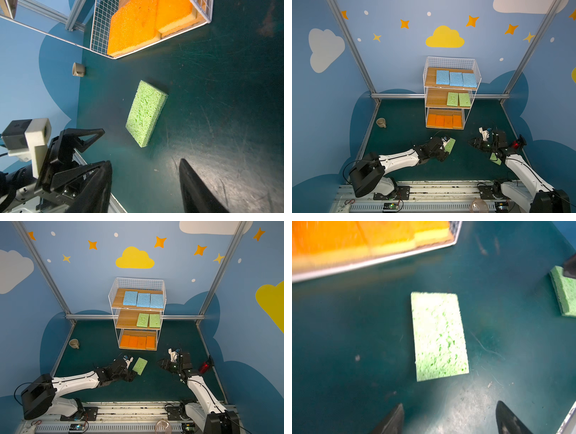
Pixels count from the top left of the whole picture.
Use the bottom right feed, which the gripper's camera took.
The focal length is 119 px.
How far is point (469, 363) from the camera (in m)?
0.187
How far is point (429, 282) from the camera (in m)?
0.207
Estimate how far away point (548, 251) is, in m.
0.327
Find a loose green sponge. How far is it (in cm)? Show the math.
Position in the image: (438, 335)
Edges: (434, 292), (443, 377)
Size in pixels = √((443 − 434)² + (377 − 292)²) = 85 px
Real size ≈ 11.4 cm
Distance = focal length × real size / size in pixels = 119 × 11.4 / 85 = 16.0 cm
